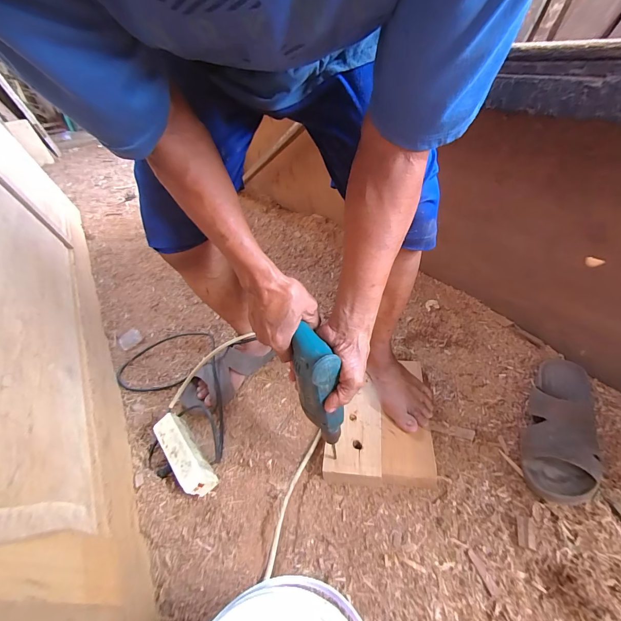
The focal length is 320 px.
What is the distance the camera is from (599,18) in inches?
33.20

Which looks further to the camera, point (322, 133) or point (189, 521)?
point (189, 521)

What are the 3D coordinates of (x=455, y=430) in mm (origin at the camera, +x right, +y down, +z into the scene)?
(291, 236, 642)

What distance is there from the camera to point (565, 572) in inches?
17.37

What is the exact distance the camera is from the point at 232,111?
0.458m

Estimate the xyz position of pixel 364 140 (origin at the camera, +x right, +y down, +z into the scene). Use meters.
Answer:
(0.062, -0.193, 0.354)

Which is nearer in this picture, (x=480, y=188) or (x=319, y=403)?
(x=319, y=403)

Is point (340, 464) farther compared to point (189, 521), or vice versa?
point (340, 464)

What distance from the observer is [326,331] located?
44.2cm

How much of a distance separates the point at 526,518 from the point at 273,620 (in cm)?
41.2

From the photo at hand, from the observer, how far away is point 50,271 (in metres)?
0.906

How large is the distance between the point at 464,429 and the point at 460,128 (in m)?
0.553

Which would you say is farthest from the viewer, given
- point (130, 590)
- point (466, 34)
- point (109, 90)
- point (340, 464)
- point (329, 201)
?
point (329, 201)

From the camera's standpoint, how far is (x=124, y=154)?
13.06 inches

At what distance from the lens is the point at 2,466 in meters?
0.376

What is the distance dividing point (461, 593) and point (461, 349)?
473 millimetres

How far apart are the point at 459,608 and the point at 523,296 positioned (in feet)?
1.876

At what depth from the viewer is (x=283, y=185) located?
1458 millimetres

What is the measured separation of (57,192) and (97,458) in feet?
5.949

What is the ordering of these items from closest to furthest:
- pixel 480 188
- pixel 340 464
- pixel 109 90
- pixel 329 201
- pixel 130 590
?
1. pixel 109 90
2. pixel 130 590
3. pixel 340 464
4. pixel 480 188
5. pixel 329 201

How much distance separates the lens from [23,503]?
37.7 cm

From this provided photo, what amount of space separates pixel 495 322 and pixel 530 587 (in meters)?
0.520

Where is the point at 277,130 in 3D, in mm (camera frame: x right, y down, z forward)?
(-106, -594, 1036)
